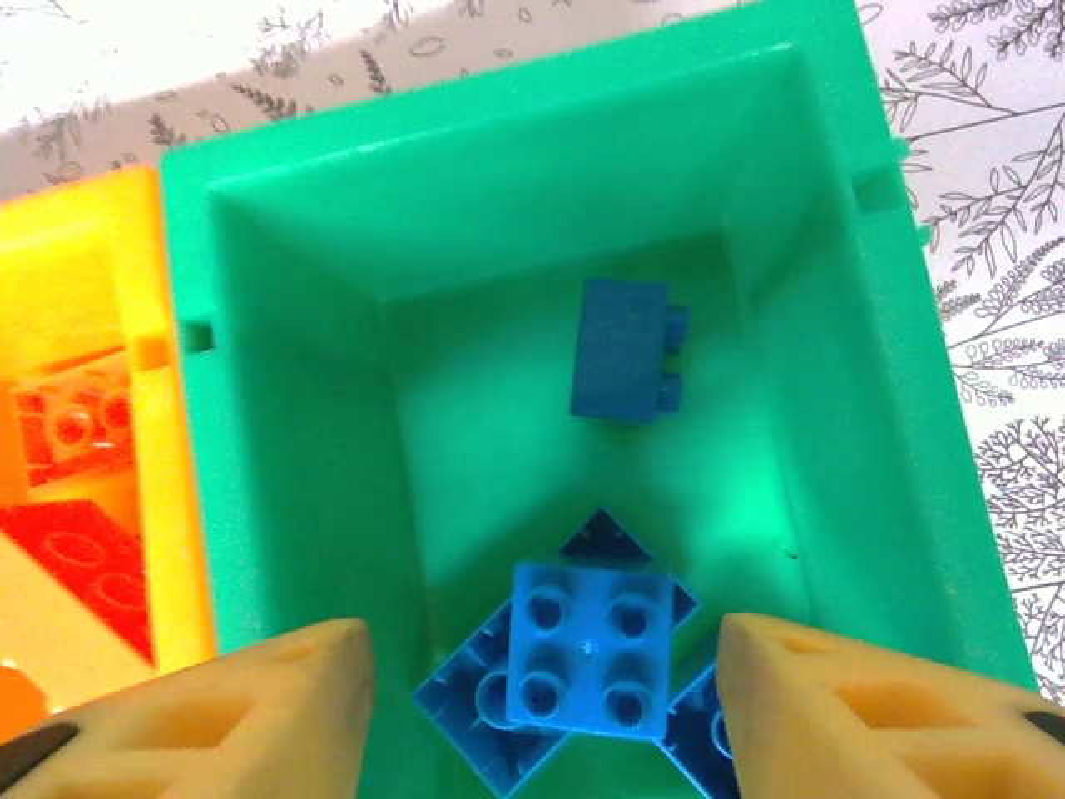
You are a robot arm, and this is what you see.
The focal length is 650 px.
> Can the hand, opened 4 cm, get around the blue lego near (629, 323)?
Yes.
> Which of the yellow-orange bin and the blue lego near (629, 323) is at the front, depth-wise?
The blue lego.
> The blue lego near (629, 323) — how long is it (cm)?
3.1 cm.
